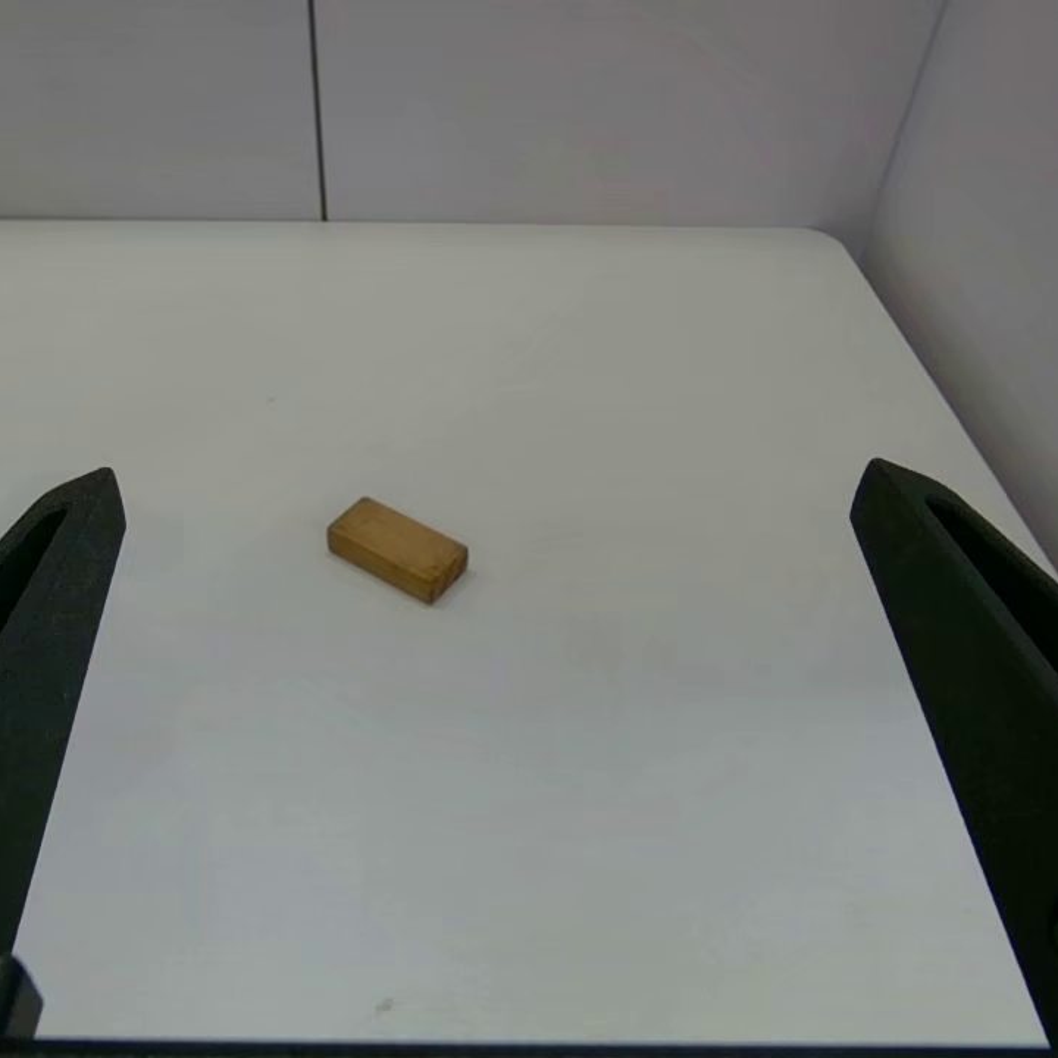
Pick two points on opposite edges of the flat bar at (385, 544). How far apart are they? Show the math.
Physical size ≈ 6.0 cm
Opposite edges: (335, 519), (456, 580)
Size in the image = √((456 - 335)² + (580 - 519)²) = 136 px
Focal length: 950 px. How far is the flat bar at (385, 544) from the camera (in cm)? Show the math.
Depth = focal length × physical size / size in the image = 950 × 6.0 / 136 = 41.9 cm
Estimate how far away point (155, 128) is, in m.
0.606
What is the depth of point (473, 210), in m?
0.638
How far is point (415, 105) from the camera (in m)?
0.592
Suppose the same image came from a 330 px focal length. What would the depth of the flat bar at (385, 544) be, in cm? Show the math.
Depth = focal length × physical size / size in the image = 330 × 6.0 / 136 = 14.6 cm
